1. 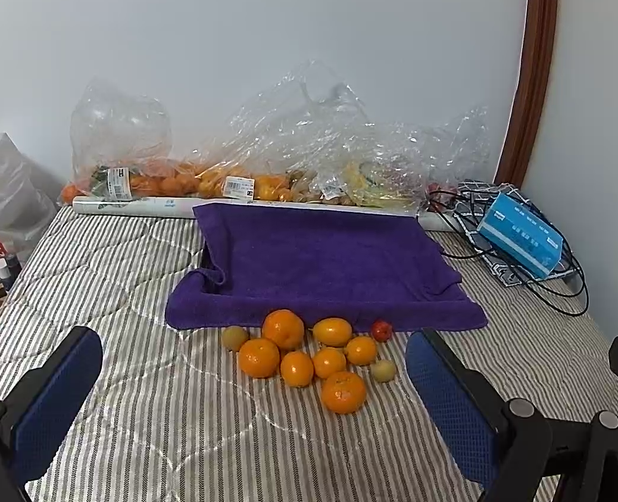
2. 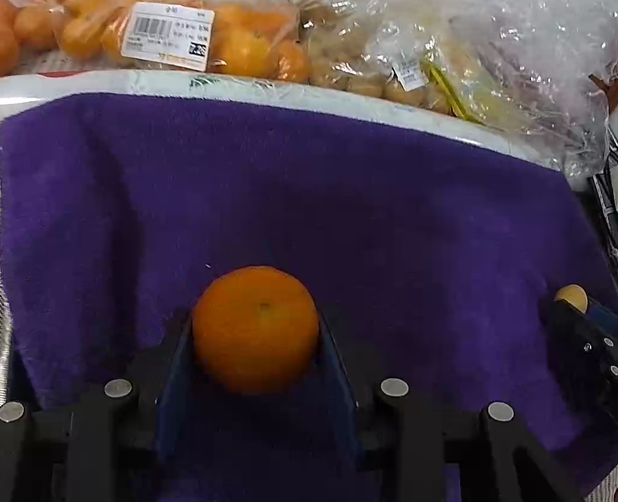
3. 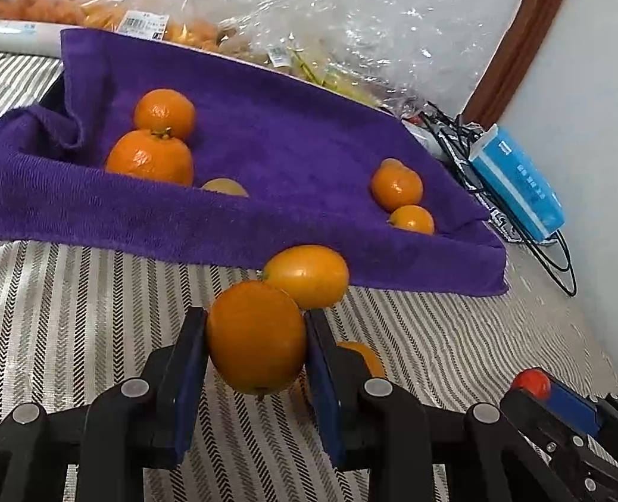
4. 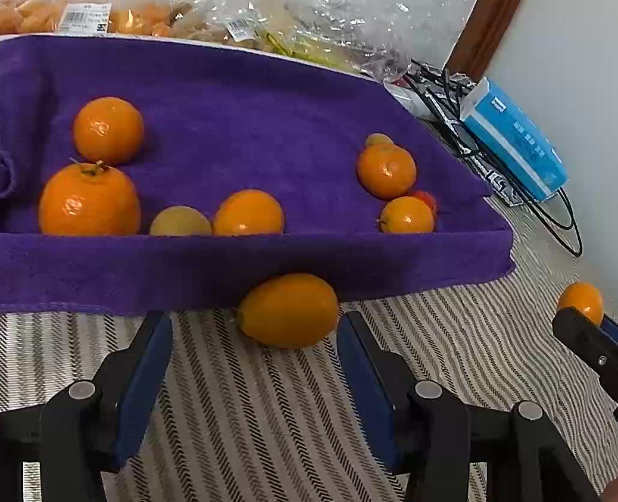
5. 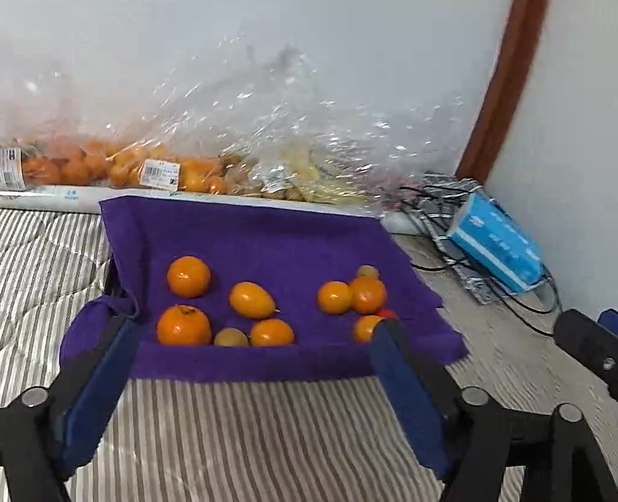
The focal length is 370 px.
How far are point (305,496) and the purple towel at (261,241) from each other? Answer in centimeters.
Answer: 29.3 cm.
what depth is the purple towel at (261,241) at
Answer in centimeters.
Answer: 43.9 cm.
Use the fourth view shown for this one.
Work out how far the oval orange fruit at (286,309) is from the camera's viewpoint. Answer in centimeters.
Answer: 14.3 cm.
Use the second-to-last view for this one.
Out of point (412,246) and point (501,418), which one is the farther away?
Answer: Point (412,246).
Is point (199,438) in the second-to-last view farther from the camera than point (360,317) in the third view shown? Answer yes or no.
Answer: No.
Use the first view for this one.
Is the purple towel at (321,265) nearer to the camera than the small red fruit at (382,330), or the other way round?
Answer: The small red fruit.
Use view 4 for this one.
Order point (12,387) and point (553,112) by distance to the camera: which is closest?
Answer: Point (12,387).
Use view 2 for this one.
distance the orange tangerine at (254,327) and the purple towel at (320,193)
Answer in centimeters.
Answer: 9.4 cm.
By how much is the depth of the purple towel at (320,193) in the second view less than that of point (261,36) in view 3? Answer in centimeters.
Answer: 18.5 cm.
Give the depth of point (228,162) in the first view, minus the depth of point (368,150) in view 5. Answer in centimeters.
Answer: 8.8 cm.
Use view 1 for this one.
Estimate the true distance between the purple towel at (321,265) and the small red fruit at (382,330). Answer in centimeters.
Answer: 14.2 cm.
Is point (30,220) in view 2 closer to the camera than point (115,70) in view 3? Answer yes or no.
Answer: Yes.
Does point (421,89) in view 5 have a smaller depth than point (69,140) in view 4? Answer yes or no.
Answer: No.
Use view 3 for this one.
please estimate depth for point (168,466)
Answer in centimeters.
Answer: 6.5 cm.
